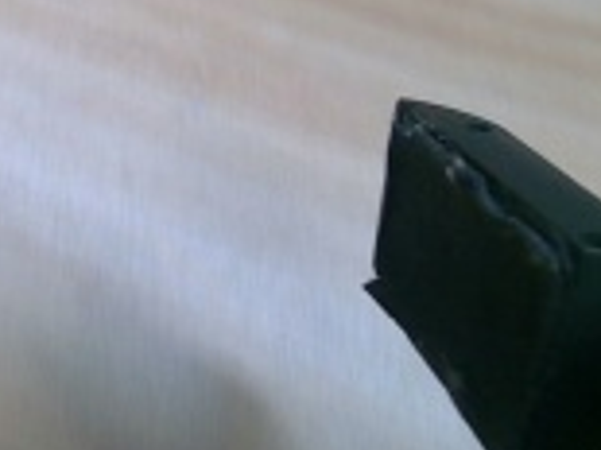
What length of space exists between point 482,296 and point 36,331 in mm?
69

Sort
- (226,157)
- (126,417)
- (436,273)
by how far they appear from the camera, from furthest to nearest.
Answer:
(226,157), (126,417), (436,273)

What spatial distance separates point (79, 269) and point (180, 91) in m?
0.04

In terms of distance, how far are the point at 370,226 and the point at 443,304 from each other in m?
0.06

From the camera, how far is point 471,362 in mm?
90

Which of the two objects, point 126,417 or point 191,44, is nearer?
point 126,417

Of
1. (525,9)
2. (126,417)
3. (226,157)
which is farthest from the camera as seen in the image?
(525,9)

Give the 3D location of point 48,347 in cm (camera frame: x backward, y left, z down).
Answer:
(-12.5, 3.8, 1.9)

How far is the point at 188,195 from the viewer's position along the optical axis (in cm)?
14.3

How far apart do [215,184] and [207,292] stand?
0.02m

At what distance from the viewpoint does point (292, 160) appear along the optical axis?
15.1 cm

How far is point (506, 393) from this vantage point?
0.09 meters

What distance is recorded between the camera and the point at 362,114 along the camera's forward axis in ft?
0.52

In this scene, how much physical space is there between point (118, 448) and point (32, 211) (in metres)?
0.04

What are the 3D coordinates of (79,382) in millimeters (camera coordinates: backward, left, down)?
(-125, 33, 24)

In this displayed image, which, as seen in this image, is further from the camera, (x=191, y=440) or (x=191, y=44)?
(x=191, y=44)

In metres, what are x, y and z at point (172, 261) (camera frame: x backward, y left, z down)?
(-0.137, 0.021, 0.006)

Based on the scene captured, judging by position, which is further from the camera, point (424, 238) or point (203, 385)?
point (203, 385)

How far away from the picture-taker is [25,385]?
0.12 metres

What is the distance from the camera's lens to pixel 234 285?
13.8cm

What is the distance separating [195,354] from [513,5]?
0.328ft

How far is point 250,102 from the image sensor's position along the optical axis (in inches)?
6.06

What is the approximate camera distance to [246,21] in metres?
0.16
